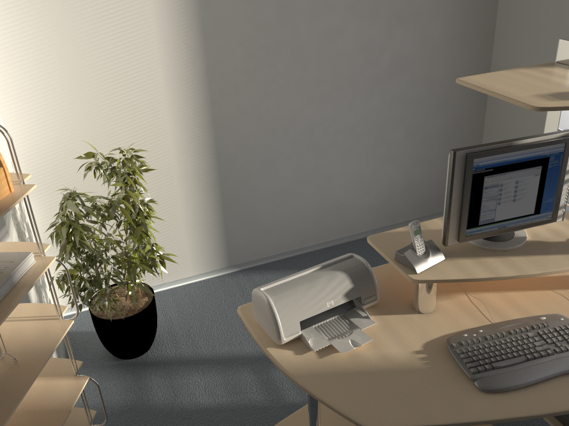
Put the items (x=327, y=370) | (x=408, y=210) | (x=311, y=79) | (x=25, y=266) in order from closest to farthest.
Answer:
1. (x=25, y=266)
2. (x=327, y=370)
3. (x=311, y=79)
4. (x=408, y=210)

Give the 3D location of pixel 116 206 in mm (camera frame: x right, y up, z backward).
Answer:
(-738, 27, -2497)

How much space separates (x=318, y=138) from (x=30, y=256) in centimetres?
213

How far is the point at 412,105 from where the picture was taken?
3.68 meters

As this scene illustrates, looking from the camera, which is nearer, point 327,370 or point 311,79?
point 327,370

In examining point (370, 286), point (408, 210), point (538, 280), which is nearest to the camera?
point (370, 286)

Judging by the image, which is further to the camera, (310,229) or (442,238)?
(310,229)

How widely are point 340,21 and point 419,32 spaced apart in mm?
560

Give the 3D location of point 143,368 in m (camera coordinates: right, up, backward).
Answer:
(-0.72, -0.80, -2.93)

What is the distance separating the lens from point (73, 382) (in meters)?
1.98

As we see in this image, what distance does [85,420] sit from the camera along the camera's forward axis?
2154 millimetres

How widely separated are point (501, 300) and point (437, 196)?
2.07m

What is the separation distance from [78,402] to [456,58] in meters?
2.98

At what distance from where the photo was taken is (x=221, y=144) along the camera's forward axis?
3.29m

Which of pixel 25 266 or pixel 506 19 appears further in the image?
pixel 506 19

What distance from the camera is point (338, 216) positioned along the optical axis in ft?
12.6

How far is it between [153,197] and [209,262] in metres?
0.59

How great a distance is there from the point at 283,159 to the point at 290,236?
56 centimetres

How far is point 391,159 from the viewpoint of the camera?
3.80 meters

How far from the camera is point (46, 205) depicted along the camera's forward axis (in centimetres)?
306

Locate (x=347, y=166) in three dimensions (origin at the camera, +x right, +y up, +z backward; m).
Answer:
(0.41, 0.31, -3.69)

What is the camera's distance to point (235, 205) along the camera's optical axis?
3501 millimetres

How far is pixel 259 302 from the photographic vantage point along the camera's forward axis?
1.96 m
